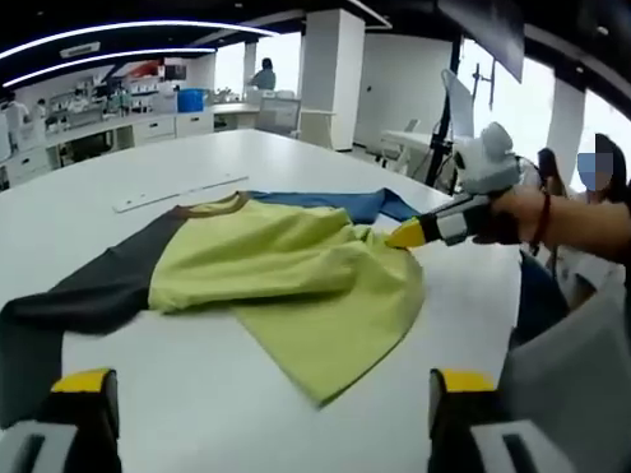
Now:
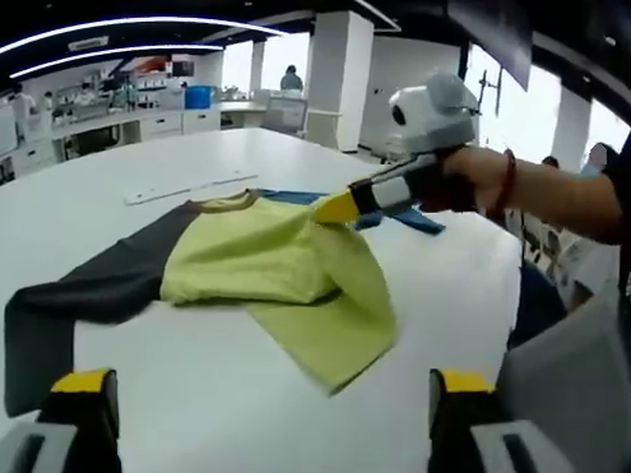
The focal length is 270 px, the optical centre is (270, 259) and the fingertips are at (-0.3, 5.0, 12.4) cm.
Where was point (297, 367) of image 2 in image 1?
[287, 378]
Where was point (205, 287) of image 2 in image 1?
[195, 294]
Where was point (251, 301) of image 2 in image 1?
[241, 307]
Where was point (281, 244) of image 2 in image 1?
[271, 246]
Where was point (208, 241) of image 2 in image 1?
[197, 246]
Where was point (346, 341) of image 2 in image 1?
[338, 347]
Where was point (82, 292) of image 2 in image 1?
[69, 304]
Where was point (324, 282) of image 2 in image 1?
[316, 284]
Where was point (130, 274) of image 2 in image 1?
[116, 285]
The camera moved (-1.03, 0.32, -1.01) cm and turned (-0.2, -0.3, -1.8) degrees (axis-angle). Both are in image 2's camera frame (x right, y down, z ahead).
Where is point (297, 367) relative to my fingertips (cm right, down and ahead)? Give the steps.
Match in image 1: (287, 378)
Lens distortion: too large to triangulate
Estimated depth ≈ 21.5 cm
Right of the camera ≈ 2.3 cm
Down from the camera ≈ 9.1 cm
From the fingertips = (right, down, depth) - fingertips = (2.3, 9.1, 21.5) - (-0.3, 5.0, 12.4) = (2.6, 4.1, 9.1) cm
Is that point where the fingertips would close? no
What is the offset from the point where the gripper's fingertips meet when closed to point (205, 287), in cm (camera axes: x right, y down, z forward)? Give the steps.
Match in image 1: (195, 294)
Lens distortion: too large to triangulate
Estimated depth ≈ 27.3 cm
Right of the camera = (x - centre x) × depth / focal length = (205 - 270) × 27.3 / 270 = -6.6 cm
Down from the camera = (y - centre y) × depth / focal length = (287 - 259) × 27.3 / 270 = 2.8 cm
From the fingertips = (right, down, depth) - fingertips = (-6.6, 2.8, 27.3) - (-0.3, 5.0, 12.4) = (-6.3, -2.2, 14.9) cm
Is that point where the fingertips would close? no
